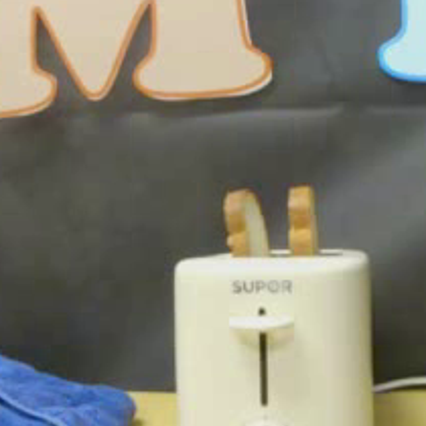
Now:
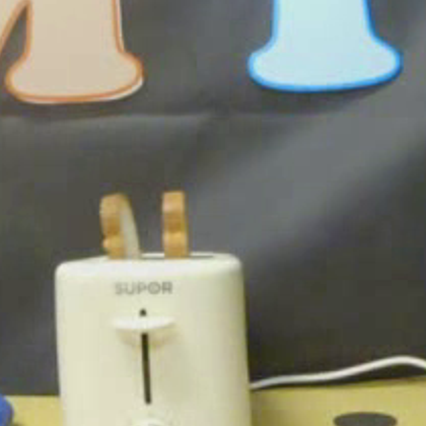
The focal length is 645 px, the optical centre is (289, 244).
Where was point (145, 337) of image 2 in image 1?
[263, 337]
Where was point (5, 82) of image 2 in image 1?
[133, 79]
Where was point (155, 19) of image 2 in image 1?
[281, 13]
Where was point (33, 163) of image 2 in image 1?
[166, 159]
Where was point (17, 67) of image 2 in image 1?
[144, 65]
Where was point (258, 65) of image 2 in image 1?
[389, 57]
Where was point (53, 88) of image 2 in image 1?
[182, 84]
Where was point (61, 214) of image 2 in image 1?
[196, 210]
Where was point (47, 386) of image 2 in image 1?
[167, 384]
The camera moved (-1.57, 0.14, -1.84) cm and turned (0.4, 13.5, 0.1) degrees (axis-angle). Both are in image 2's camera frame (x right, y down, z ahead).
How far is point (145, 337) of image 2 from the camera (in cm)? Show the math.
Same point in image 1: (263, 337)
Lens distortion: too large to triangulate
Depth ≈ 40.8 cm
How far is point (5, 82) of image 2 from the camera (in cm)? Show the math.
Same point in image 1: (133, 79)
Lens distortion: too large to triangulate
Depth ≈ 67.4 cm
